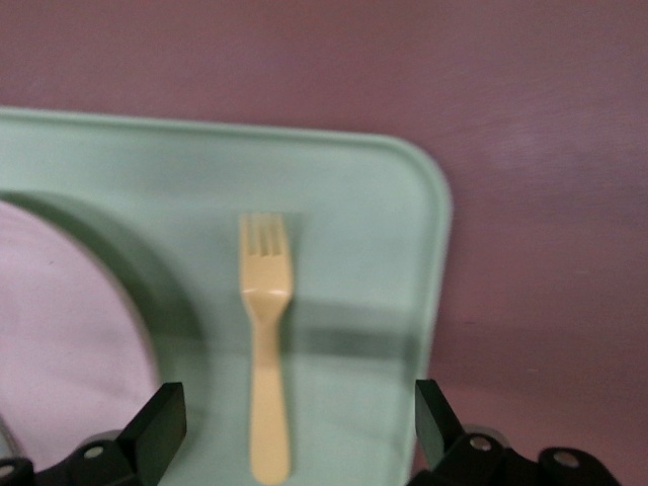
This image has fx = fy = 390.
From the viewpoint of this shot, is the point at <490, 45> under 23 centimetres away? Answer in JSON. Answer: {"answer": true}
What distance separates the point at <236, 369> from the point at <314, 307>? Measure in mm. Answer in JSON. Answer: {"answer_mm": 58}
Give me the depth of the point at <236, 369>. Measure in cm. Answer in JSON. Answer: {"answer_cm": 21.6}
